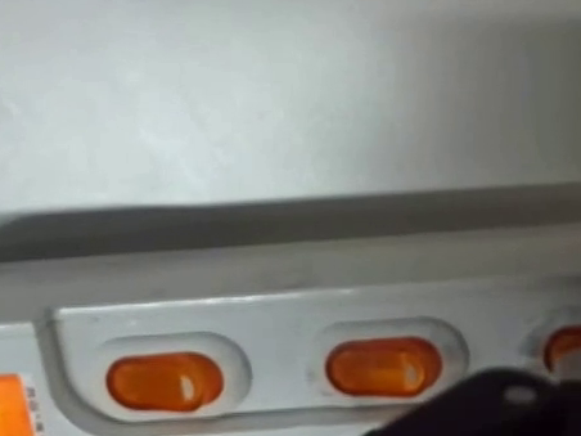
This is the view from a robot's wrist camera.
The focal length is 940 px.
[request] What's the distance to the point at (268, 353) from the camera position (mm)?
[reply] 184
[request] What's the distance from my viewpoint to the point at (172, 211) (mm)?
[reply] 216
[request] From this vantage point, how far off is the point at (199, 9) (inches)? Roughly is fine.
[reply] 8
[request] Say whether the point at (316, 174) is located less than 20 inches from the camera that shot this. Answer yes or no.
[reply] Yes.
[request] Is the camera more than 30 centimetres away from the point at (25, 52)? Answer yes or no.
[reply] No.
